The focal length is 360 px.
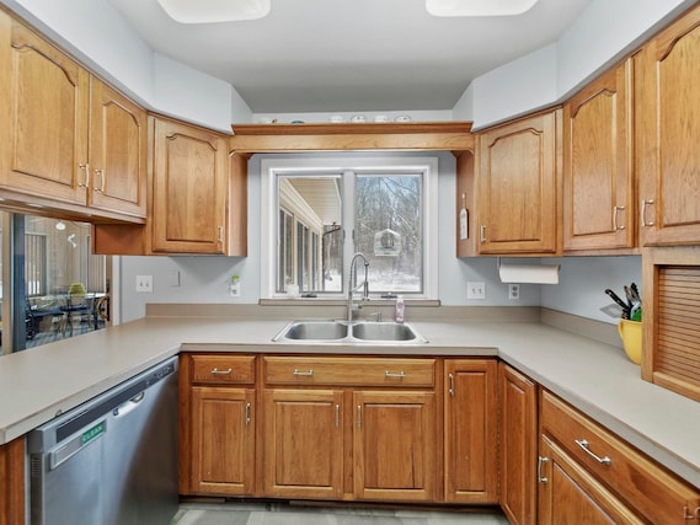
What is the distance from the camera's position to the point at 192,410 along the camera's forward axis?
176 centimetres

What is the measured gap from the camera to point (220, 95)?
2031mm

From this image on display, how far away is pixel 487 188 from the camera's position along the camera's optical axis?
2.00m

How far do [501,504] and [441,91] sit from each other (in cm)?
221

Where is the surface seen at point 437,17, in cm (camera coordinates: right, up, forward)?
(37, 105, 156)

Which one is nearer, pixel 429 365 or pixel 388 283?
pixel 429 365

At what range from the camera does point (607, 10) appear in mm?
1385

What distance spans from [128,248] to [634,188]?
2.34 metres

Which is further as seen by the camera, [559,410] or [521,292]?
[521,292]

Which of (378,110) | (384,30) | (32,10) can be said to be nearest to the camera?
(32,10)

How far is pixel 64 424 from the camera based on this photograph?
1.04 metres

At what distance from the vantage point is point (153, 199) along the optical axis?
193cm

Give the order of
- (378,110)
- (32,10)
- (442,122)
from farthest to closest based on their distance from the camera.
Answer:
1. (378,110)
2. (442,122)
3. (32,10)

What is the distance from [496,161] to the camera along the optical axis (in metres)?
1.97

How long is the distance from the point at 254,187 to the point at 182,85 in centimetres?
72

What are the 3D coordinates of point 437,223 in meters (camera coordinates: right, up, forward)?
(0.58, 0.26, 2.42)

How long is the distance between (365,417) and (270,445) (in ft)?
1.60

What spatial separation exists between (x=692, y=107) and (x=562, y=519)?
4.36 ft

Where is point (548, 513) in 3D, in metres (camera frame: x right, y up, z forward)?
(0.71, -0.90, 1.30)

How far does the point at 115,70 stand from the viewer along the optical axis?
157 centimetres

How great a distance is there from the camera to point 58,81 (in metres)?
1.34

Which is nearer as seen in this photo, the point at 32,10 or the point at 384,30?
the point at 32,10

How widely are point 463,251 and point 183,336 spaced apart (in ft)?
5.58
